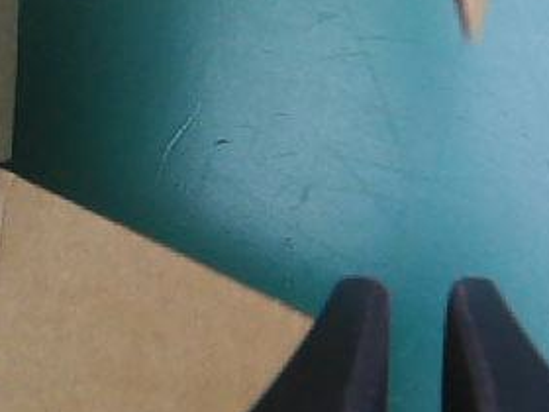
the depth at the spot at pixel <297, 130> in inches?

I'd estimate 11.6 inches.

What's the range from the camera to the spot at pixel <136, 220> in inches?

That's 11.9 inches.

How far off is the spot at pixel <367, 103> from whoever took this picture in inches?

Depth: 11.5 inches.

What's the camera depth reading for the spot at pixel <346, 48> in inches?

11.6 inches from the camera.

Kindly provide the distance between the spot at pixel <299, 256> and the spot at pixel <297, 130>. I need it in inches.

Roughly 1.5 inches in a straight line.

